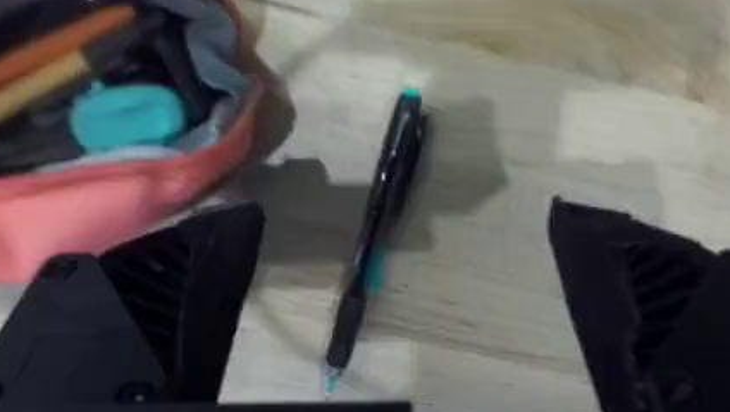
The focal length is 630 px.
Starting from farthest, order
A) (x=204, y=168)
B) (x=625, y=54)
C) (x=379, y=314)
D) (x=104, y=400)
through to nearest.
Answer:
(x=379, y=314) > (x=625, y=54) > (x=204, y=168) > (x=104, y=400)

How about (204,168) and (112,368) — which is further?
(204,168)

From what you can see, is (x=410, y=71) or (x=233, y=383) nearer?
(x=410, y=71)

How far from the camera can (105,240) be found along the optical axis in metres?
0.23

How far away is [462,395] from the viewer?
0.30m

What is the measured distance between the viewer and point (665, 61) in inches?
10.52

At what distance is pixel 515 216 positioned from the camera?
0.28m

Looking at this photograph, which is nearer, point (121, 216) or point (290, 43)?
point (121, 216)

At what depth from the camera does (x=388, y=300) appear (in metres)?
0.29

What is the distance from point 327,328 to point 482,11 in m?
0.16

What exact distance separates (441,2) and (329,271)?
13.1 centimetres

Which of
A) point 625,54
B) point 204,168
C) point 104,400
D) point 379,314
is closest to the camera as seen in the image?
point 104,400

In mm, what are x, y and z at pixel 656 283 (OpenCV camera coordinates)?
(57, 15, 122)

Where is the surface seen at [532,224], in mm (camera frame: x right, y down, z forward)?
(77, 9, 284)

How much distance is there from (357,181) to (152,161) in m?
0.09

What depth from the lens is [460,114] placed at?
27.7 centimetres

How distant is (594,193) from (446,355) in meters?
0.10

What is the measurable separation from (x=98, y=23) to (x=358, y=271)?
0.15 m

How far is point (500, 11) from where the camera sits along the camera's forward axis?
0.27 m

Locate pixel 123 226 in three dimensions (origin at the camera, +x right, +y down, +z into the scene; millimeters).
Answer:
(-86, 7, 231)

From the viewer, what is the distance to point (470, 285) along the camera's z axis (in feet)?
0.95

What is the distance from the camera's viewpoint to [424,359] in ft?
0.98

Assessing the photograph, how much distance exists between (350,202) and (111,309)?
0.474ft
